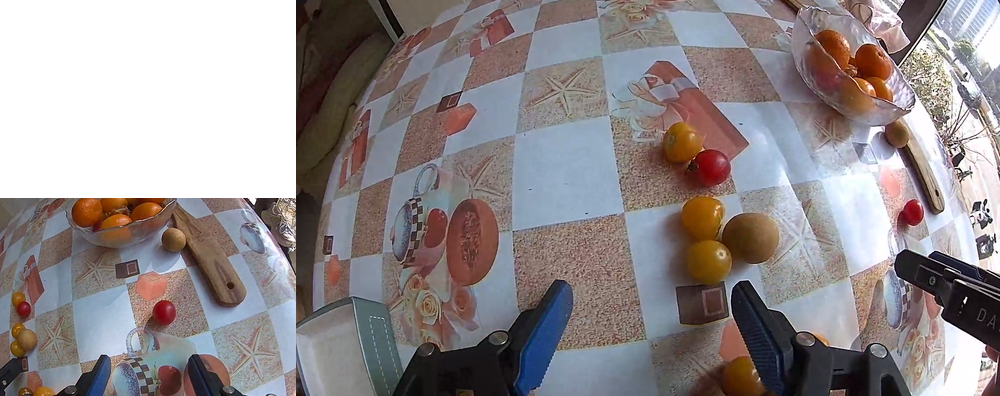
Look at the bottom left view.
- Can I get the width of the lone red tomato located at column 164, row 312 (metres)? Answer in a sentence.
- For the lone red tomato located at column 164, row 312, the width is 0.019 metres.
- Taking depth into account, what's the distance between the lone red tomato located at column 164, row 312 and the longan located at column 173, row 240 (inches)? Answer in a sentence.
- The longan located at column 173, row 240 lies at a distance from the lone red tomato located at column 164, row 312 of about 2.9 inches.
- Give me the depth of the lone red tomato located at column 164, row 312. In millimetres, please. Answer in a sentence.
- The distance from the camera to the lone red tomato located at column 164, row 312 is 128 millimetres.
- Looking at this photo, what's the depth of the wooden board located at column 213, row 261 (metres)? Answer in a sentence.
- The estimated depth of the wooden board located at column 213, row 261 from the camera is 0.141 metres.
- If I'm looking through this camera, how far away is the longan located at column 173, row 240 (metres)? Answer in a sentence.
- The longan located at column 173, row 240 is at a depth of 0.143 metres.
